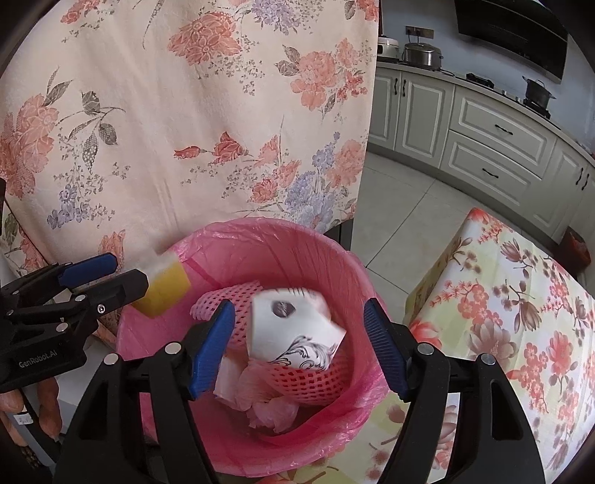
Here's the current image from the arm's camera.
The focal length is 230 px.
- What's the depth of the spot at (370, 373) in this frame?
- 124mm.
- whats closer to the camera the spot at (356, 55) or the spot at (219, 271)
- The spot at (219, 271).
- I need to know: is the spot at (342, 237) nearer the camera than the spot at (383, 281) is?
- Yes.
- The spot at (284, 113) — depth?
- 308mm.
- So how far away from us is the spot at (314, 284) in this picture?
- 267mm.
